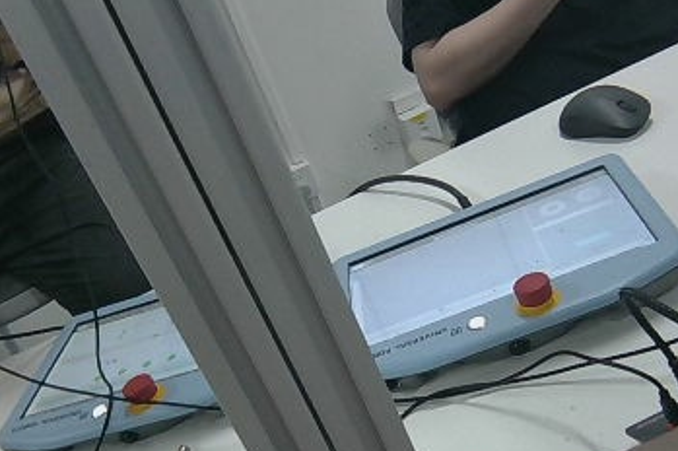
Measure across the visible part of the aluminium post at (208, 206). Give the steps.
Actual span: about 6.2 cm
Edges: (133, 247), (289, 163)
Span in the image = sqrt((289 - 133)^2 + (247 - 163)^2) = 177 px
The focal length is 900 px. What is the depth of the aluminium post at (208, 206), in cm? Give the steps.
Depth = focal length * actual span / span in the image = 900 * 6.2 / 177 = 31.5 cm
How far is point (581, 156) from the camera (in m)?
0.96
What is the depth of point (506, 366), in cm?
71.1
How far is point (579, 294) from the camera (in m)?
0.70
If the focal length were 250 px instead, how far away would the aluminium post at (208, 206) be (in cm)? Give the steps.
Depth = focal length * actual span / span in the image = 250 * 6.2 / 177 = 8.8 cm
